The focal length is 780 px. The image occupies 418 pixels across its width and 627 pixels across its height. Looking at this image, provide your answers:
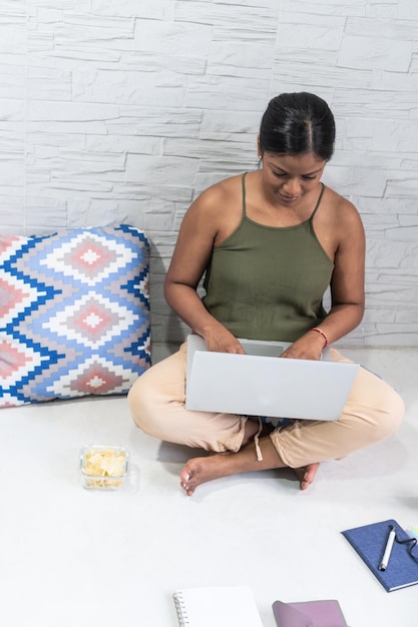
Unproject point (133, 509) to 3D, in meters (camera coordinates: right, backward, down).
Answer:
(-0.17, -1.78, 0.45)

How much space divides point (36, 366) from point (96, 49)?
2.76ft

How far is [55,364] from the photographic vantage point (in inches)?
82.2

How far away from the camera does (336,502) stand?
190 cm

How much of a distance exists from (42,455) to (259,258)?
722 mm

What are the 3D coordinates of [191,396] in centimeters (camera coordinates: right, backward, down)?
(-4, -177, 19)

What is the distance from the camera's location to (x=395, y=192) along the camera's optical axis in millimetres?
2387

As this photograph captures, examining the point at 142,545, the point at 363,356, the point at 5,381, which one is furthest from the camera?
the point at 363,356

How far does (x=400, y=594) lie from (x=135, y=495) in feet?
2.05

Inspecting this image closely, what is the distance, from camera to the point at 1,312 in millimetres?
2082

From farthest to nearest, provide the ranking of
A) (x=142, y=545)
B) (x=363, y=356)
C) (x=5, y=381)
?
1. (x=363, y=356)
2. (x=5, y=381)
3. (x=142, y=545)

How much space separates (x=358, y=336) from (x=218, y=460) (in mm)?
914

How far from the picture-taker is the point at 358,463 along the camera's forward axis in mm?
2062

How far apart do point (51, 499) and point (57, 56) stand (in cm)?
111

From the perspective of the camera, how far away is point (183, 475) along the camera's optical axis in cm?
183

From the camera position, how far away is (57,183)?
2164mm

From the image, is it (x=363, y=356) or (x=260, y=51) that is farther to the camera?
(x=363, y=356)

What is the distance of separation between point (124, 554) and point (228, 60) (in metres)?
1.29

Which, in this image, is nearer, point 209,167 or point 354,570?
point 354,570

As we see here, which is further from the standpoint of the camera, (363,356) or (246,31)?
(363,356)

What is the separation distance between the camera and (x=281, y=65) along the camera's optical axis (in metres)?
2.14

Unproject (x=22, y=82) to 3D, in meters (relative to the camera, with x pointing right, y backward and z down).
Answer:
(-0.48, -2.03, -0.60)

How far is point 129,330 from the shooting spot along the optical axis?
2162 millimetres
